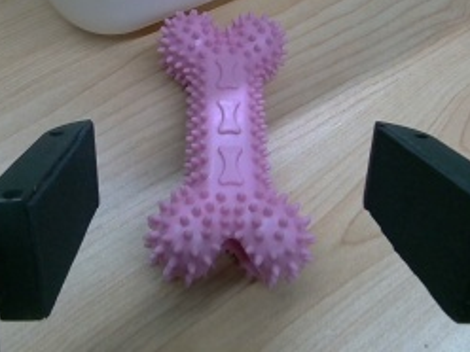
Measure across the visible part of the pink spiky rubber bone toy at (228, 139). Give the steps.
Actual size ~ 9.4 cm
Endpoints: (228, 27), (228, 252)
Apparent size = 252 - 27 = 225 px
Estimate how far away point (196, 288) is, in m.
0.15
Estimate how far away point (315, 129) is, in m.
0.19
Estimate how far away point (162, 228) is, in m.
0.14
